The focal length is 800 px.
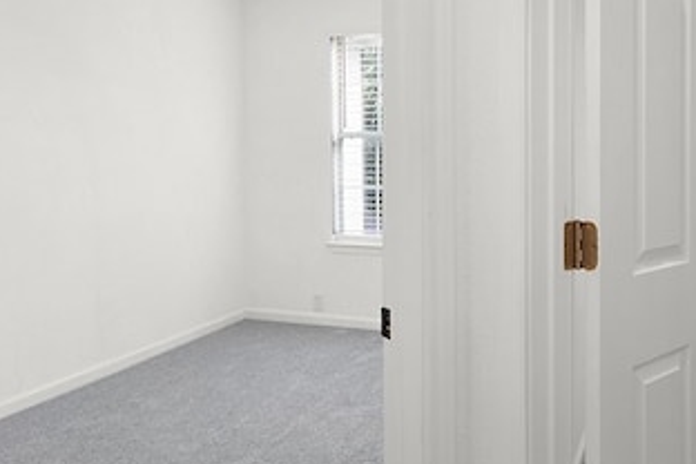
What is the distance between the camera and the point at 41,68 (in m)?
4.28

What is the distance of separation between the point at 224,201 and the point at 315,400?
202 cm

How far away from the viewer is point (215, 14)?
5503 millimetres

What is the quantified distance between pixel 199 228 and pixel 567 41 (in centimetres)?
431

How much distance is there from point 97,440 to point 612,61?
121 inches

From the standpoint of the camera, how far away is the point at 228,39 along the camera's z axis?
5.65 metres

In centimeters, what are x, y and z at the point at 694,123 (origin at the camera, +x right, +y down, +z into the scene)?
(74, -23, 160)

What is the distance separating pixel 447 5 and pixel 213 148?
4283 millimetres

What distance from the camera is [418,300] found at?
59.8 inches

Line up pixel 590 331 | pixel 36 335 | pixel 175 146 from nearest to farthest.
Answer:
pixel 590 331
pixel 36 335
pixel 175 146

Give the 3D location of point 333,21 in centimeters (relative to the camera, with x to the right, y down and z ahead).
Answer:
(-10, -147, 548)

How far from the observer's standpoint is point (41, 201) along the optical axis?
14.3 feet

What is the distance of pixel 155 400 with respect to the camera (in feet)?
14.0

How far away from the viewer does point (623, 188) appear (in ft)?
4.77

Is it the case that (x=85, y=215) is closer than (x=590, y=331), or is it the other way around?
(x=590, y=331)

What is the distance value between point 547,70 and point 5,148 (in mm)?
3375

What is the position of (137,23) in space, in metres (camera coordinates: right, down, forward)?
(-1.23, -1.24, 4.84)

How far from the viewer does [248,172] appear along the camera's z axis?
5915 millimetres

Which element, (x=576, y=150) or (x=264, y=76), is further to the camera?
(x=264, y=76)

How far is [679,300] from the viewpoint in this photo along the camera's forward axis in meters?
1.61

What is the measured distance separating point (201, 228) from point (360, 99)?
4.50ft

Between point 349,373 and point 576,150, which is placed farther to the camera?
point 349,373

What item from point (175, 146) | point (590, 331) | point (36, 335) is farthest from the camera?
point (175, 146)
